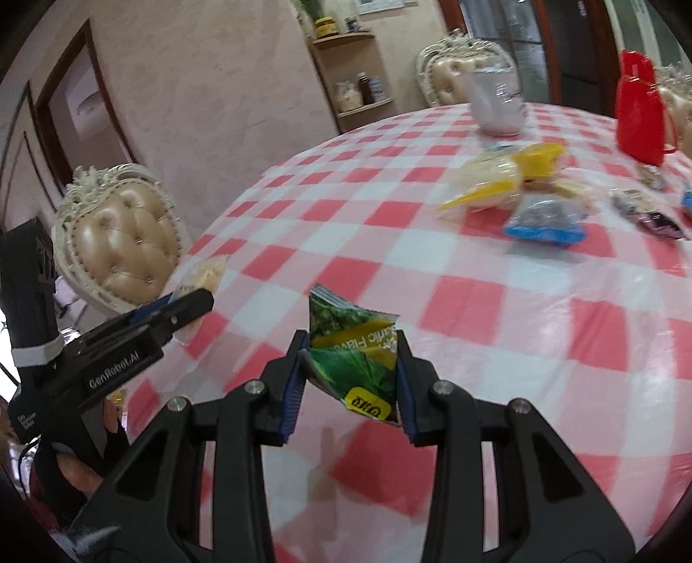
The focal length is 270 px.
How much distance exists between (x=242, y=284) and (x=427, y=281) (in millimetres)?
198

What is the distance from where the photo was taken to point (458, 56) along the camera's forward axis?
912 mm

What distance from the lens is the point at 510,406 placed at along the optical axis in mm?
65

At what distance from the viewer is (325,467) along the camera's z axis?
11.9 cm

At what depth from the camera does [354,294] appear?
21.8 centimetres

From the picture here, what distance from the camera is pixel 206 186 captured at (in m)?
1.088

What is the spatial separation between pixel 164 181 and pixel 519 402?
145.9 cm

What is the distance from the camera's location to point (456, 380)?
0.137 m

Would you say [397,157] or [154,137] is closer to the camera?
[397,157]

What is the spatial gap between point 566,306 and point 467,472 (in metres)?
0.161

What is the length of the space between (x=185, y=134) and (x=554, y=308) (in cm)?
133.5

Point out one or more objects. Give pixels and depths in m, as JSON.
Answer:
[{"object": "crumpled green snack packet", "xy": [355, 351], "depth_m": 0.102}, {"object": "cake packet", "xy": [203, 273], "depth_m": 0.181}]

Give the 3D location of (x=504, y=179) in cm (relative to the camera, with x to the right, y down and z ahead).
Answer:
(13.8, -8.0, 19.7)

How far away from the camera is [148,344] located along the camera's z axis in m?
0.105

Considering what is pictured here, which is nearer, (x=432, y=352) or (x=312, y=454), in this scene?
(x=312, y=454)

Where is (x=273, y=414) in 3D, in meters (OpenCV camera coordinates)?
(-0.023, 0.044, 0.071)

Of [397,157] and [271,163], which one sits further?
[271,163]

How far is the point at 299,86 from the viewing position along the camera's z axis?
84.1cm
